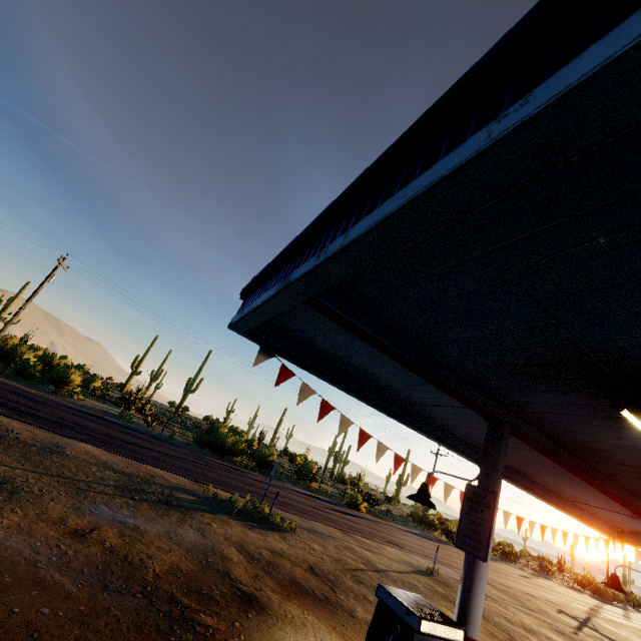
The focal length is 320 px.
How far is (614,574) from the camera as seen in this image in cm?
731

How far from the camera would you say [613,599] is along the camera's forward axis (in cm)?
4106

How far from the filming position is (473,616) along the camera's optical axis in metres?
3.71

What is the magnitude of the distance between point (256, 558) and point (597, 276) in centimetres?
873

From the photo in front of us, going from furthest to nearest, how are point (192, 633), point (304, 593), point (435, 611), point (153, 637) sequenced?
point (304, 593), point (192, 633), point (153, 637), point (435, 611)

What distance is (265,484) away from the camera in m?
18.7

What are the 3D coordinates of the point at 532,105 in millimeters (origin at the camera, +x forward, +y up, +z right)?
(1229, 823, 812)

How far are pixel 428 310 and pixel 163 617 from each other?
5.40 metres

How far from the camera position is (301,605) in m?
6.30

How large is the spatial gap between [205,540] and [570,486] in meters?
8.41

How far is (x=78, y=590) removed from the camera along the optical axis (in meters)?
4.20

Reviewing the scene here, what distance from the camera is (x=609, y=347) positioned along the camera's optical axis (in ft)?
8.59

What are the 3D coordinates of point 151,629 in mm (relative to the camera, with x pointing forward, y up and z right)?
(4102, -3954, -2160)

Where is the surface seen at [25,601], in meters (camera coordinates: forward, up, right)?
(3.68, -3.23, -3.39)

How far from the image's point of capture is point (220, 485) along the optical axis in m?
13.1

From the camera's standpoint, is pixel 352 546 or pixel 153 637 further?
pixel 352 546

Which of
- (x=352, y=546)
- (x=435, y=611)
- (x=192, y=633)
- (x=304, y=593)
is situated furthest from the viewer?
(x=352, y=546)

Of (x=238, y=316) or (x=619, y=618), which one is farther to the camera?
(x=619, y=618)

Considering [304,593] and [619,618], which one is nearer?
[304,593]

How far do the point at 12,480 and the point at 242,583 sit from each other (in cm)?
492

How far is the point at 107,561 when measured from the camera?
5.07m

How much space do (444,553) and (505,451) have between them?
2230cm

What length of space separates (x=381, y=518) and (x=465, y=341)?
1176 inches
